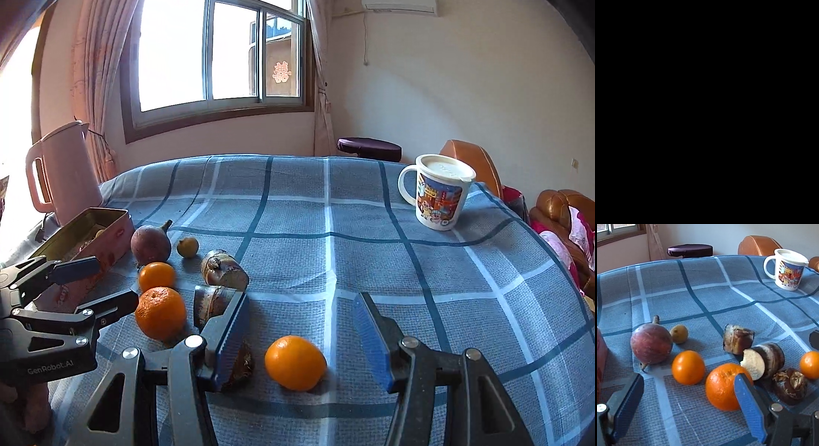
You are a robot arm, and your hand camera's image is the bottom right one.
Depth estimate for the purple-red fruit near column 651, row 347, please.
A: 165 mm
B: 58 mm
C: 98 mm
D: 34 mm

A

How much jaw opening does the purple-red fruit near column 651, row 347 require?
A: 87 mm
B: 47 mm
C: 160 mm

B

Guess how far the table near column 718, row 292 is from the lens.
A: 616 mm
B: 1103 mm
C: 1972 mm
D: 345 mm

D

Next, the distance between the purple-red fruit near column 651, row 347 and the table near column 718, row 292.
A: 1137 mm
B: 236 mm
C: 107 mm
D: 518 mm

B

